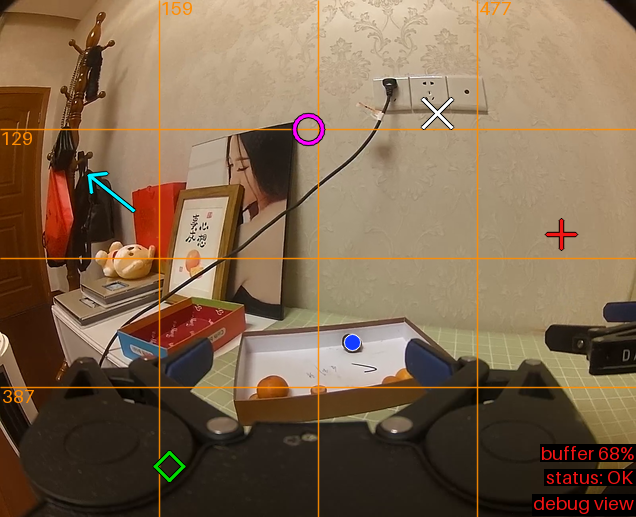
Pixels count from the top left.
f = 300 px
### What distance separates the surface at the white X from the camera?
0.544 metres from the camera.

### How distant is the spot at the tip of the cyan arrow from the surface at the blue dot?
That's roughly 1.283 metres.

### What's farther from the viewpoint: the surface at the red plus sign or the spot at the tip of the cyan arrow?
The spot at the tip of the cyan arrow lies farther out.

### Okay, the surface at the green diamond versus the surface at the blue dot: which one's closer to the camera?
That would be the surface at the green diamond.

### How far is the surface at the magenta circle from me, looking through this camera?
It's 0.685 metres away.

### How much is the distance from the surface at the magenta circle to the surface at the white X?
My estimate is 0.320 metres.

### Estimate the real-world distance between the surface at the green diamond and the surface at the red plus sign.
About 0.728 metres apart.

